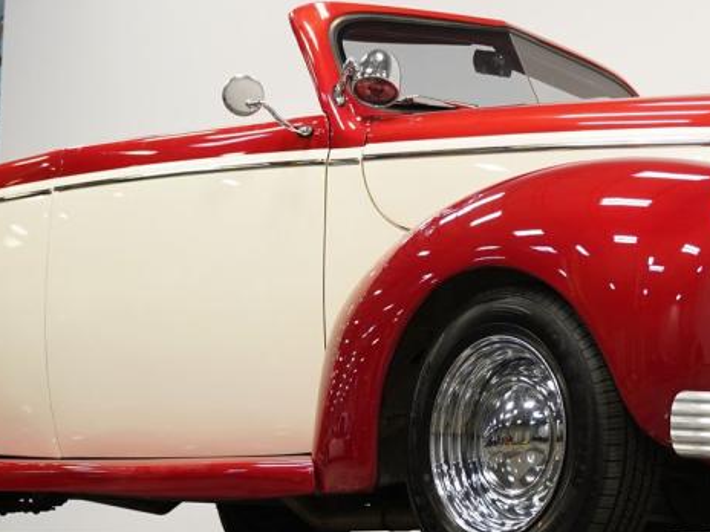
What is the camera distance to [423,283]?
3.53 meters

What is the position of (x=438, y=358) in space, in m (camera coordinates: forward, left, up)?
(3.47, -0.17, -0.19)

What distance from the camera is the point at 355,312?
3745 millimetres

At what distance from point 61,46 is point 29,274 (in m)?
5.40

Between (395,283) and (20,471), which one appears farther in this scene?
(20,471)

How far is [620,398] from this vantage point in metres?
3.13

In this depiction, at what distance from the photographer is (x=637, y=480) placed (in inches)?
124

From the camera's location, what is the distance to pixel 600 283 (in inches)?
123

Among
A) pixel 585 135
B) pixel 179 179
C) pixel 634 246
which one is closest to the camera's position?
pixel 634 246

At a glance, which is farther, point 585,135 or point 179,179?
point 179,179

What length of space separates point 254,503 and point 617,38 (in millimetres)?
2516

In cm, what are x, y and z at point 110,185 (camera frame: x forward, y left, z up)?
(484, 69, 23)

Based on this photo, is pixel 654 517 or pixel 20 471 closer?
pixel 654 517

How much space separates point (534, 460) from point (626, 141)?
0.91 meters

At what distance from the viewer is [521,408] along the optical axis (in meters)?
3.36

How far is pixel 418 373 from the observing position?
368cm

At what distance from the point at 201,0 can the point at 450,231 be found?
236 inches

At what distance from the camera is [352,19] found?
189 inches

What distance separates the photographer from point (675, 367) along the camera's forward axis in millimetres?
3022

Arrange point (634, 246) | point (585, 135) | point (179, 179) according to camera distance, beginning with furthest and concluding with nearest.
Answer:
point (179, 179)
point (585, 135)
point (634, 246)

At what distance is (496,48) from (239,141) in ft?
2.97

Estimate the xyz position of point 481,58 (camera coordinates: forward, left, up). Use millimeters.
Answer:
(4878, -372, 611)

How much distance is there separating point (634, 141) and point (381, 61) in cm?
73
